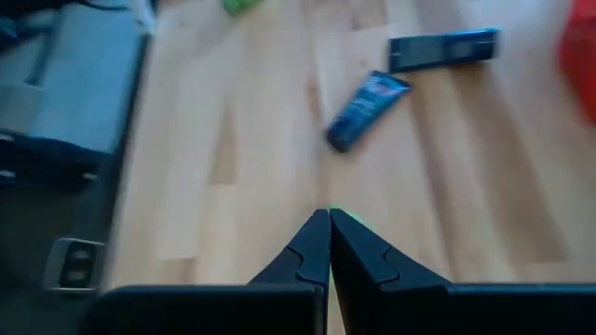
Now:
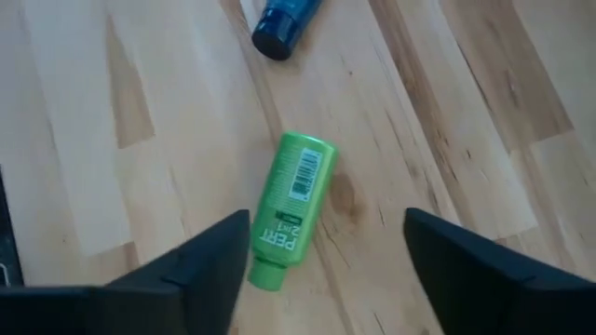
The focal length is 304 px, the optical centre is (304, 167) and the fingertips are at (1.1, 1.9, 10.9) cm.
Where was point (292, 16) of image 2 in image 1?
[357, 125]
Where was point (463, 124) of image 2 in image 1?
[473, 233]
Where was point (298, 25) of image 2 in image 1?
[360, 132]
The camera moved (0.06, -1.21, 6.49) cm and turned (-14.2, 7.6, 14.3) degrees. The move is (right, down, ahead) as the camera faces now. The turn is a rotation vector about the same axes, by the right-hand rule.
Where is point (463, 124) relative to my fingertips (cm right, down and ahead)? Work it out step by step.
Match in image 1: (473, 233)
Lens distortion: small
Corrected for the turn = (473, 233) rotated by (14.2, -7.6, -14.3) degrees = (424, 120)
Parallax in x = 424 - 463 = -39 px
Pixels from centre = 424 - 304 = 120 px
Depth = (focal length * move right - pixels from centre * move ahead) / parallax = (304 * 0.06 - 120 * 6.49) / (-39) = (18.24 - 778.8) / (-39) = -760.56 / (-39) = 19.5 cm
Right of the camera = (x - centre x) * depth / focal length = (463 - 304) * 19.5 / 304 = 10.2 cm
Down from the camera = (y - centre y) * depth / focal length = (124 - 167) * 19.5 / 304 = -2.8 cm
From the fingertips = (right, down, depth) - fingertips = (10.2, -2.8, 19.5) - (1.1, 1.9, 10.9) = (9.1, -4.7, 8.6) cm
Between the fingers? no
